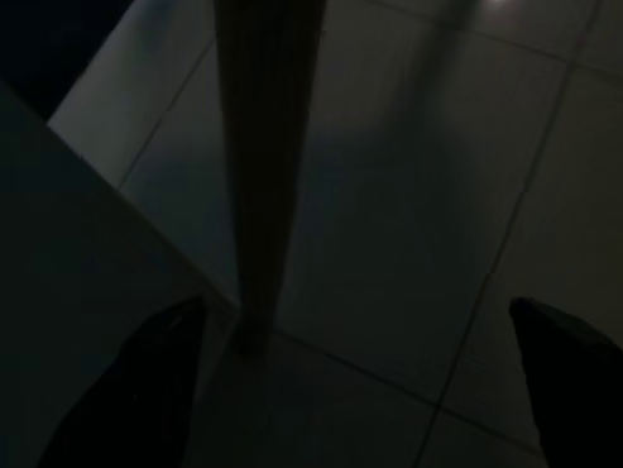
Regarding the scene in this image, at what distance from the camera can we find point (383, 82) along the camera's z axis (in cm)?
86.2

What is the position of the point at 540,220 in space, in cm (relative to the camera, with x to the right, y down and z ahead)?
(34.9, -2.0, 76.3)

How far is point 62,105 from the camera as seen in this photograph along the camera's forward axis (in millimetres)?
878

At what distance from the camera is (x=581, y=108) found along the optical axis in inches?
32.33

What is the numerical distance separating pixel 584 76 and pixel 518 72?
10.8cm

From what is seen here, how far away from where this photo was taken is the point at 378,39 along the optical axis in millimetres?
888

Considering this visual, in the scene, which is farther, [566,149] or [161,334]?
[566,149]

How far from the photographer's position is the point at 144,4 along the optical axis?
94.0 centimetres

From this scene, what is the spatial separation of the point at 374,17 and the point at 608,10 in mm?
406

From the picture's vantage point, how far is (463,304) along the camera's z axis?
2.362ft

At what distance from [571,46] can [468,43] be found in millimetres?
175

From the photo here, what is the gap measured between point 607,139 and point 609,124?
0.029 metres

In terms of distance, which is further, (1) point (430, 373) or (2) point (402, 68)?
(2) point (402, 68)

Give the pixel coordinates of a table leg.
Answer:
(263,139)

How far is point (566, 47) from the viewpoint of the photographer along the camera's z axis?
33.78 inches

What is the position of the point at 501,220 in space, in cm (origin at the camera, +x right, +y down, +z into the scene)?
(29.0, -2.0, 76.6)

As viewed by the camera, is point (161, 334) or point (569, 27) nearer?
point (161, 334)

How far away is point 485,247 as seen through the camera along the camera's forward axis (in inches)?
29.59
